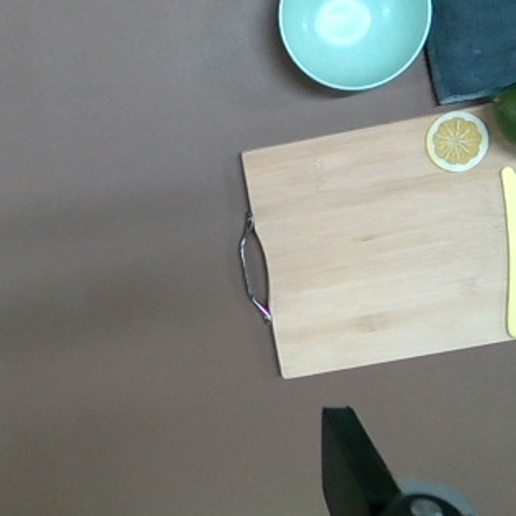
- How much jaw opening does the lemon slice near (x=458, y=137) require? Answer in a sentence.
- The breadth of the lemon slice near (x=458, y=137) is about 2.3 inches.
- Measure the lemon slice near (x=458, y=137) to the cutting board near (x=384, y=244), straight line. Answer in a sentence.
- The vector from the lemon slice near (x=458, y=137) to the cutting board near (x=384, y=244) has a length of 4.8 inches.
